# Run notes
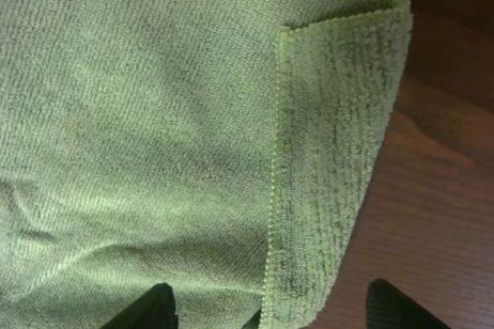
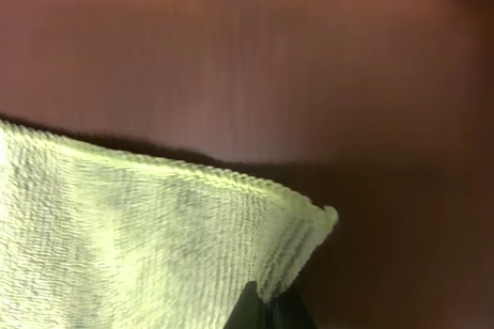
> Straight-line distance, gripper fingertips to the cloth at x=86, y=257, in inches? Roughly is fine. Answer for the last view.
Distance from the claw tips to the cloth at x=86, y=257 is estimated at 2 in.
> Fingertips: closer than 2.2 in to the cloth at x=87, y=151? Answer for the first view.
Nope
